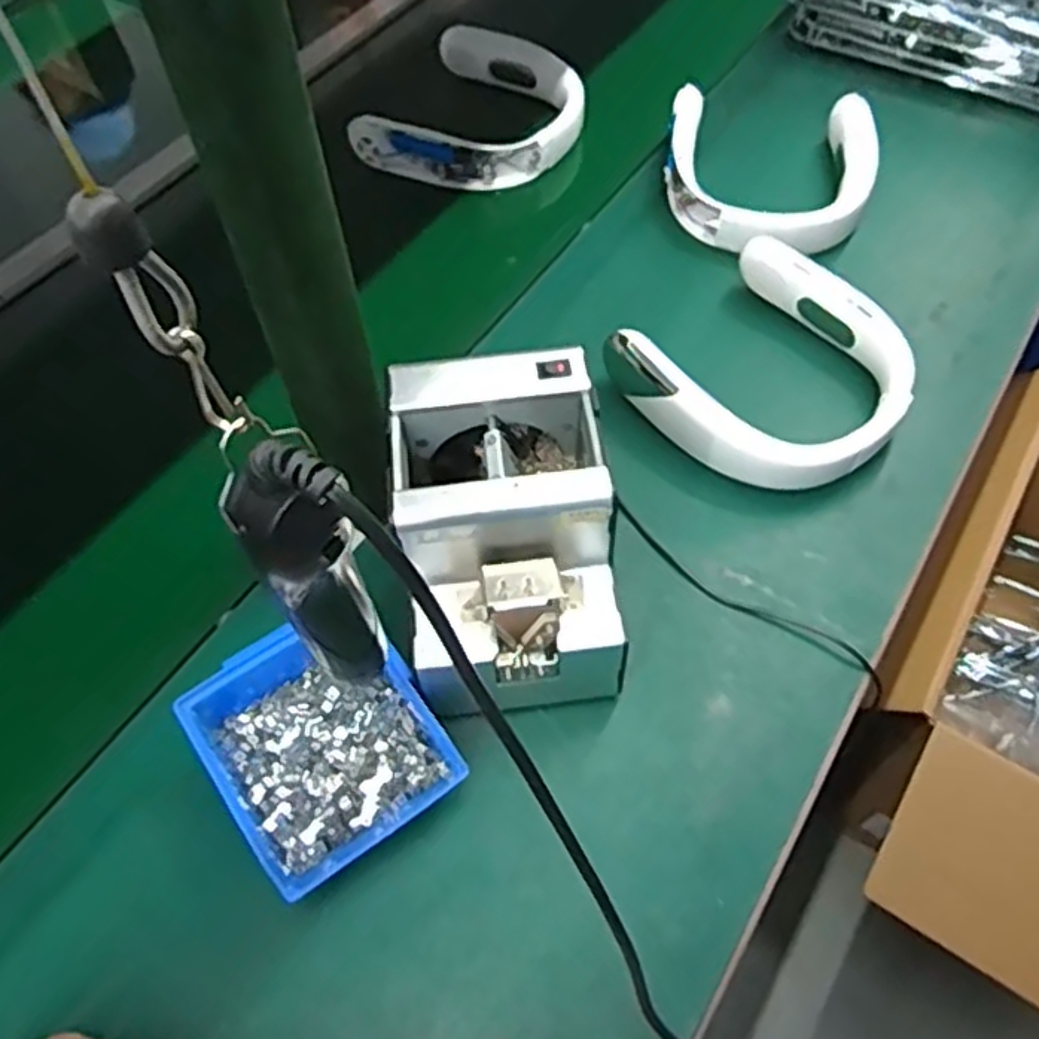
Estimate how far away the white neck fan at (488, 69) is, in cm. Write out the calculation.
Edges: (347, 124), (583, 124)
Actual span ≈ 24.7 cm
Span in pixels = 583 - 347 = 236 px
Focal length ≈ 880 px
Distance = focal length · actual span / span in pixels = 880 · 24.7 / 236 = 92.1 cm
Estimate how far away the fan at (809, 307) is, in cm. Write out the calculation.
Edges: (739, 253), (904, 418)
Actual span ≈ 18.5 cm
Span in pixels = √((904 - 739)² + (418 - 253)²) = 233 px
Distance = focal length · actual span / span in pixels = 880 · 18.5 / 233 = 69.9 cm
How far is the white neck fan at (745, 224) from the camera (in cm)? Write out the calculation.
Edges: (663, 168), (878, 168)
Actual span ≈ 20.6 cm
Span in pixels = 878 - 663 = 215 px
Distance = focal length · actual span / span in pixels = 880 · 20.6 / 215 = 84.3 cm
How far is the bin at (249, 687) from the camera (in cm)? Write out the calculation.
Edges: (255, 640), (379, 843)
Actual span ≈ 14.4 cm
Span in pixels = √((379 - 255)² + (843 - 640)²) = 238 px
Distance = focal length · actual span / span in pixels = 880 · 14.4 / 238 = 53.2 cm
